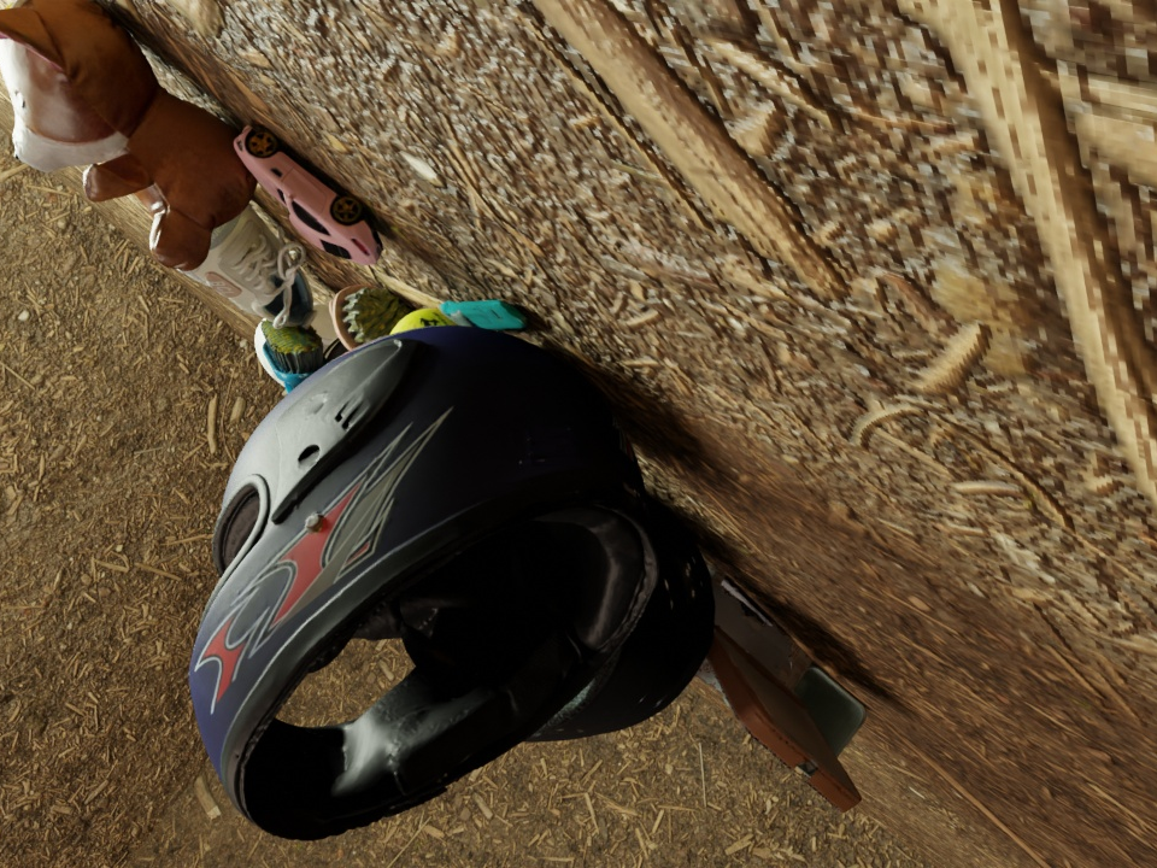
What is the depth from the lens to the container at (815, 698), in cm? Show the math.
Edges: (710, 674), (810, 776)
Real span across the view ≈ 14.7 cm
Span in the image = √((810 - 710)² + (776 - 674)²) = 143 px
Focal length ≈ 1110 px
Distance from the camera = focal length · real span / span in the image = 1110 · 14.7 / 143 = 114.1 cm
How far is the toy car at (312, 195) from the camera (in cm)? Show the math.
Edges: (233, 144), (380, 257)
Real span across the view ≈ 12.2 cm
Span in the image = √((380 - 233)² + (257 - 144)²) = 185 px
Distance from the camera = focal length · real span / span in the image = 1110 · 12.2 / 185 = 73.2 cm
